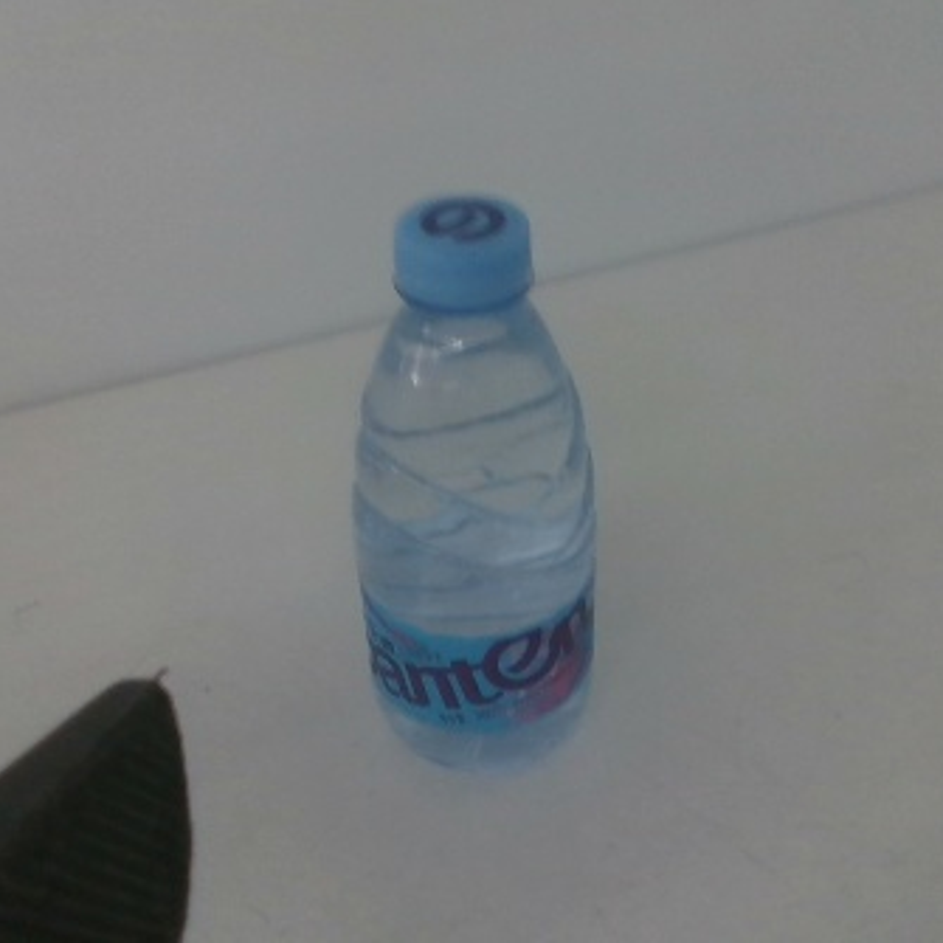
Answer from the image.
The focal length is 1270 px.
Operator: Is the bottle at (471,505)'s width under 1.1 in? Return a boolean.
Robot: false
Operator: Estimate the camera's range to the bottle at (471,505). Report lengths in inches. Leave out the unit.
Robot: 12.3
